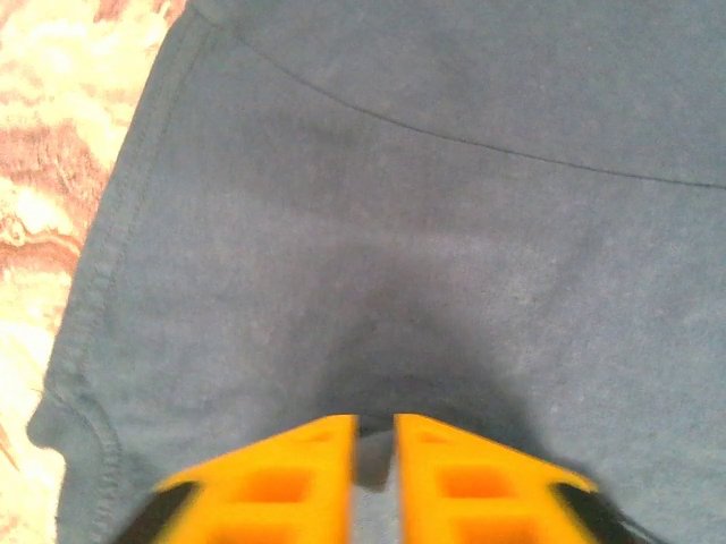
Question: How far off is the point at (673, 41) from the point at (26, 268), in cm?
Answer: 23.1 cm

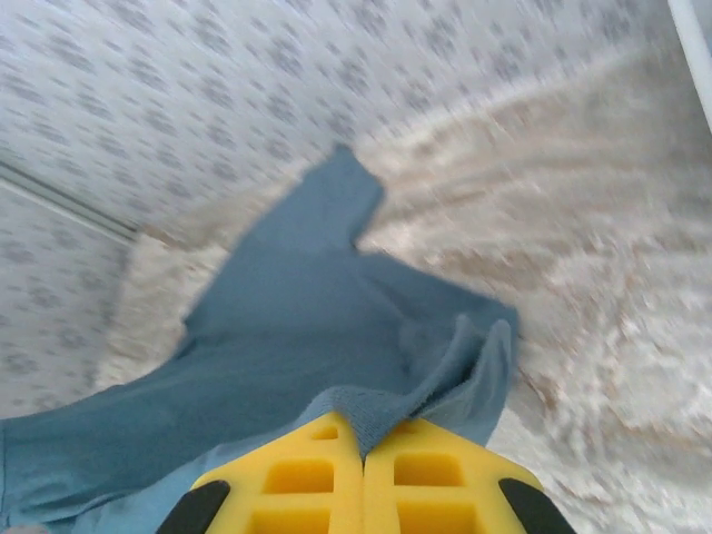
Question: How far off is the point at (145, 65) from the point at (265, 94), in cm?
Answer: 15.0 cm

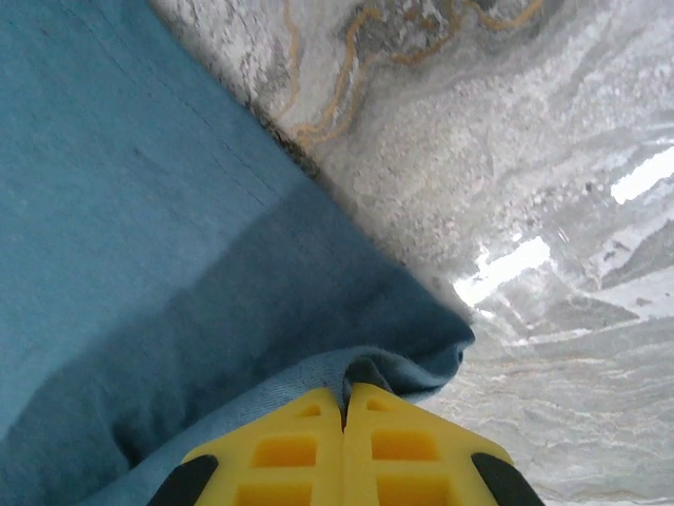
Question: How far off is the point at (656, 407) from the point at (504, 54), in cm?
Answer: 13.0 cm

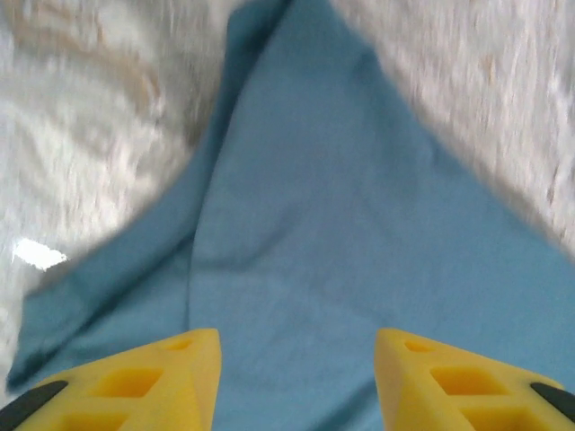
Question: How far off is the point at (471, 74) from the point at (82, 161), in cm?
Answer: 18.9 cm

